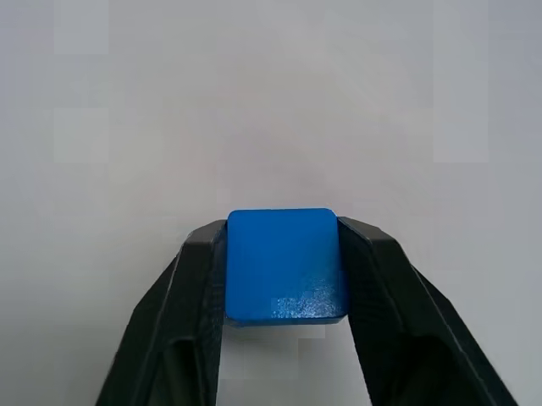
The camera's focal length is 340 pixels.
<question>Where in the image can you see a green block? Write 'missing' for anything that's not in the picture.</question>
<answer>missing</answer>
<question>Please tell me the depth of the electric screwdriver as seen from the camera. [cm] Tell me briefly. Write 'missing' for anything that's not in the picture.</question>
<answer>missing</answer>
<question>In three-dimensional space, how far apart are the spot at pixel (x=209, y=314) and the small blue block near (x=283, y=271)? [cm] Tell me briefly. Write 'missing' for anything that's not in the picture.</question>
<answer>Just about 2.7 cm.</answer>
